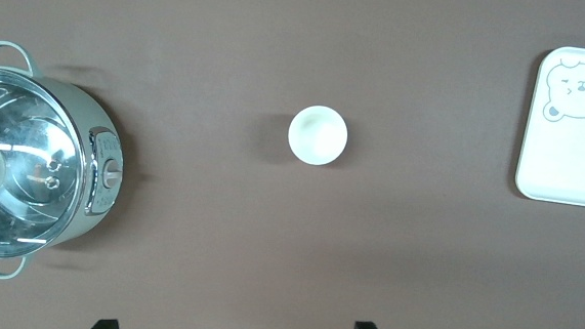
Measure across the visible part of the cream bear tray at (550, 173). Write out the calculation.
Actual span ≈ 21.7 cm
Opposite edges: (551, 52), (551, 201)
Span in pixels = 201 - 52 = 149 px
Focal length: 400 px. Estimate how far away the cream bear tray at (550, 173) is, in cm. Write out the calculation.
Distance from the camera = focal length * actual span / span in pixels = 400 * 21.7 / 149 = 58.3 cm
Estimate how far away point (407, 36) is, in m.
0.582
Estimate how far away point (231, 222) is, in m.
0.628
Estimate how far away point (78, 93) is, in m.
0.554
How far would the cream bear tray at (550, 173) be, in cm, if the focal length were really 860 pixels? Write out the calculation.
Distance from the camera = focal length * actual span / span in pixels = 860 * 21.7 / 149 = 125.2 cm
